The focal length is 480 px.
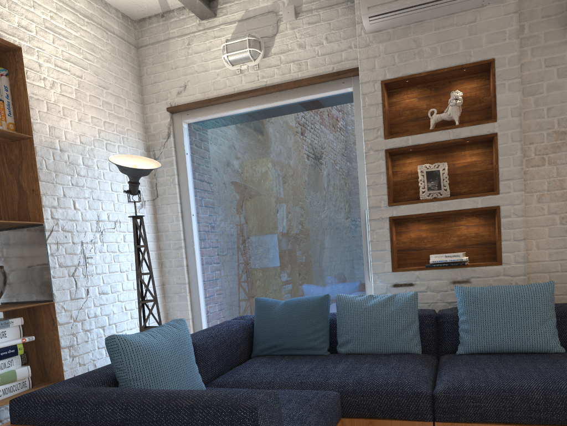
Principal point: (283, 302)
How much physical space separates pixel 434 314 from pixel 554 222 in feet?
3.24

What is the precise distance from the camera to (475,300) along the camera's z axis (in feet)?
9.03

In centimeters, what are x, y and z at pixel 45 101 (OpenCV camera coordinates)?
(-148, -126, 301)

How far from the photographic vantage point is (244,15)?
11.8 ft

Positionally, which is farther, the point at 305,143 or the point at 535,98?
the point at 305,143

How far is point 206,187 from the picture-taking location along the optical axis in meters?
3.97

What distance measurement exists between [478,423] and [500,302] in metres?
0.82

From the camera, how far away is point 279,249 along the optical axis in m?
3.82

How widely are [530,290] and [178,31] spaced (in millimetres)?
3197

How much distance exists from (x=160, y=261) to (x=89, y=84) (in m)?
1.41

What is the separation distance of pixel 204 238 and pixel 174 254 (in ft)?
0.92

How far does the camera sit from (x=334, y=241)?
3.66 meters

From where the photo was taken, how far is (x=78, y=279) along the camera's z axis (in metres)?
3.21

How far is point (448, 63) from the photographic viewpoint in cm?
301

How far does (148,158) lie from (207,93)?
87 cm

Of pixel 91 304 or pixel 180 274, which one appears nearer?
pixel 91 304

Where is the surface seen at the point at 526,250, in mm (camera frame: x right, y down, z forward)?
(1582, -339, 3145)

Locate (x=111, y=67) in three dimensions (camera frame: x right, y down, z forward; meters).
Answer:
(-1.29, -1.76, 3.61)

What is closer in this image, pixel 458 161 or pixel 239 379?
pixel 239 379

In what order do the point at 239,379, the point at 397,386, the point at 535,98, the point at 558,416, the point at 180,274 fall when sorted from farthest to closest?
1. the point at 180,274
2. the point at 535,98
3. the point at 239,379
4. the point at 397,386
5. the point at 558,416

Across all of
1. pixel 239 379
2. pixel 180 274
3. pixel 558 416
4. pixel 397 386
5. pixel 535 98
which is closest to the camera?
pixel 558 416

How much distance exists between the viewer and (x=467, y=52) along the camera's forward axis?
117 inches

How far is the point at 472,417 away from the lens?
2182 millimetres
